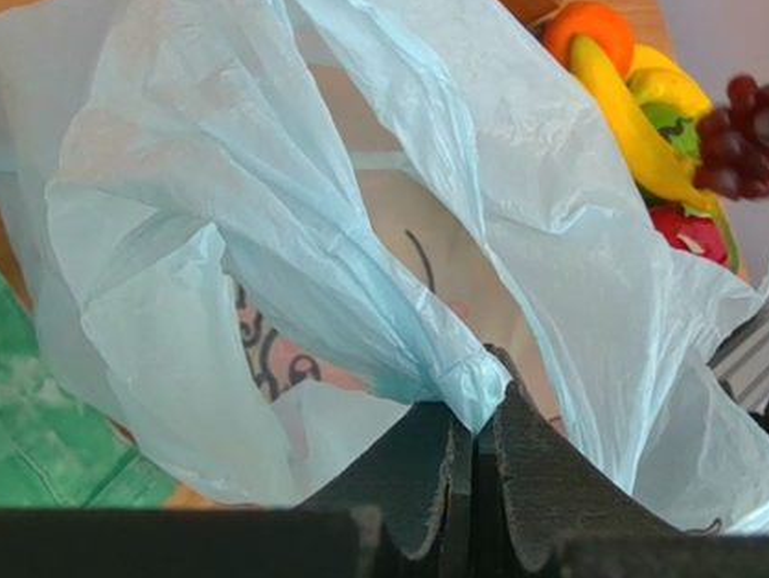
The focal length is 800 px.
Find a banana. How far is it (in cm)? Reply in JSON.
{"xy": [663, 166], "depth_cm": 61.0}
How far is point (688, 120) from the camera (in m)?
0.665
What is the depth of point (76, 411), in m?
0.322
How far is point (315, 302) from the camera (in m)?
0.123
